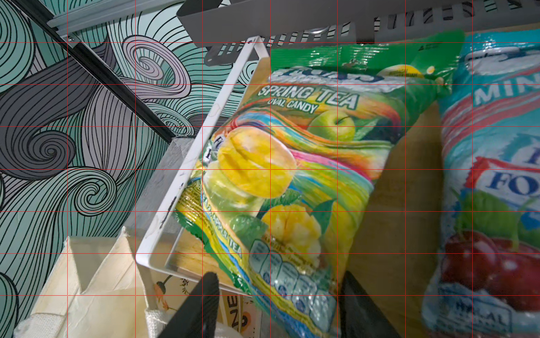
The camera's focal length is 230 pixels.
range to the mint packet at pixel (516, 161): 83mm
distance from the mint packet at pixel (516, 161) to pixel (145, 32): 606mm
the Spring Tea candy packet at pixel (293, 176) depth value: 110mm
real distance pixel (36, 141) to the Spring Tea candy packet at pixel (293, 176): 703mm
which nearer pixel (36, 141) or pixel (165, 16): Pixel (165, 16)
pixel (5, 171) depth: 509mm
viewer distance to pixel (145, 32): 488mm
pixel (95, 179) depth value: 661mm
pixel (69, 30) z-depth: 503mm
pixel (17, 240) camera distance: 542mm
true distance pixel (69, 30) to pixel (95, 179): 353mm
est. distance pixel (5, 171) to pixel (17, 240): 146mm
